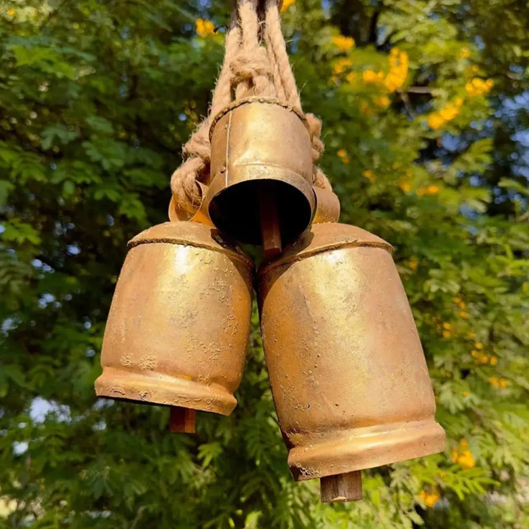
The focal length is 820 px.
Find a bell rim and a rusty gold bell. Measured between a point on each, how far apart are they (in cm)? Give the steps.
Bell rim: at (367, 448), depth ≈ 48.2 cm
Rusty gold bell: at (345, 356), depth ≈ 50.5 cm
Difference in the image plane ≈ 5.2 cm
Depth difference = 50.5 - 48.2 = 2.3 cm
Straight-line distance = sqrt(difference in the image plane^2 + depth difference^2) = sqrt(5.2^2 + 2.3^2) = 5.7 cm
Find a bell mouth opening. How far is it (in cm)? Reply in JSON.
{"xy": [247, 210], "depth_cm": 56.6}
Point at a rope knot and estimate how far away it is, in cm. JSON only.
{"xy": [251, 69], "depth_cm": 56.4}
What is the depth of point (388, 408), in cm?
49.7
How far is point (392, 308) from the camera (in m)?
0.526
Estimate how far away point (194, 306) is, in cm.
52.9
